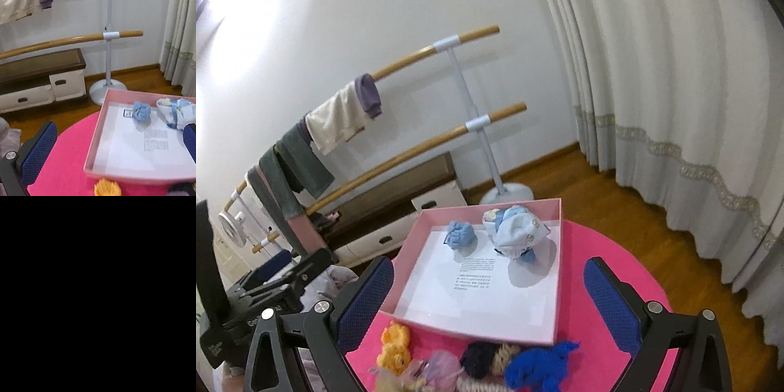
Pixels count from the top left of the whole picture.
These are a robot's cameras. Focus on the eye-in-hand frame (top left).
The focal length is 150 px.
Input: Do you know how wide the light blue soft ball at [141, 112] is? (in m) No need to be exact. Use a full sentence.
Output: Edge to edge, the light blue soft ball at [141, 112] spans 0.04 m.
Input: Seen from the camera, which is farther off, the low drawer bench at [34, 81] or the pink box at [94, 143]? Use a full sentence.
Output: Comparing how far the low drawer bench at [34, 81] and the pink box at [94, 143] are from the camera, the farther is the low drawer bench.
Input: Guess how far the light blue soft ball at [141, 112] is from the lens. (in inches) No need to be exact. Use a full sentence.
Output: From the lens, the light blue soft ball at [141, 112] is about 14 in away.
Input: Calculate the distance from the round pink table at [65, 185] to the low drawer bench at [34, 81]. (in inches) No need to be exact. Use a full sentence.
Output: Taking depth into account, the round pink table at [65, 185] and the low drawer bench at [34, 81] are 44 in apart.
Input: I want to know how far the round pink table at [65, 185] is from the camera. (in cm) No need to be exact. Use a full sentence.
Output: The round pink table at [65, 185] sits 22 cm from the camera.
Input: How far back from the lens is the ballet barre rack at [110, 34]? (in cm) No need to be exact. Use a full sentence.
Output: The camera is separated from the ballet barre rack at [110, 34] by 113 cm.
